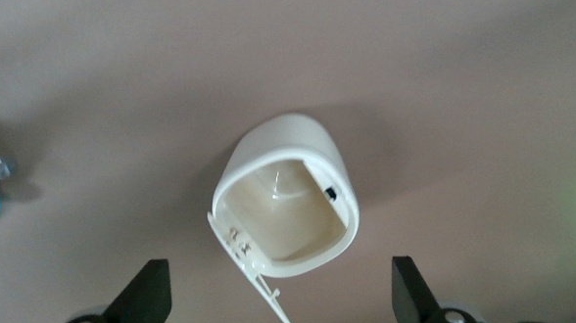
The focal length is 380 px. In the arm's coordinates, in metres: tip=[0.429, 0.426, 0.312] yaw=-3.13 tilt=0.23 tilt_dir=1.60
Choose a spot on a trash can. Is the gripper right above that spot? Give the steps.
Trash can: pixel (285, 193)
Spot straight below the gripper: (299, 77)
Error right in the picture ≈ -0.021 m
Error up in the picture ≈ -0.130 m
Picture right, in the arm's axes = (cos(yaw), sin(yaw)) = (cos(-3.13), sin(-3.13)) = (-1.000, -0.012)
Picture up, in the arm's axes = (-sin(yaw), cos(yaw)) = (0.012, -1.000)
Move = error right * picture right + error up * picture up = -0.021 * (-1.000, -0.012) + (-0.130) * (0.012, -1.000) = (0.019, 0.130) m
Goal = tip + move = (0.429, 0.426) + (0.019, 0.130) = (0.448, 0.556) m
Length of the move = sqrt(0.019^2 + 0.130^2) = 0.131 m
Lined up (within 0.02 m)? 0.131 >= 0.02, so no
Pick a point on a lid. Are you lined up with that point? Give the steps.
Lid: pixel (252, 266)
Spot straight below the gripper: (299, 77)
Error right in the picture ≈ -0.049 m
Error up in the picture ≈ -0.155 m
Picture right, in the arm's axes = (cos(yaw), sin(yaw)) = (cos(-3.13), sin(-3.13)) = (-1.000, -0.012)
Picture up, in the arm's axes = (-sin(yaw), cos(yaw)) = (0.012, -1.000)
Move = error right * picture right + error up * picture up = -0.049 * (-1.000, -0.012) + (-0.155) * (0.012, -1.000) = (0.047, 0.156) m
Goal = tip + move = (0.429, 0.426) + (0.047, 0.156) = (0.476, 0.582) m
Length of the move = sqrt(0.047^2 + 0.156^2) = 0.163 m
Lined up (within 0.02 m)? 0.163 >= 0.02, so no
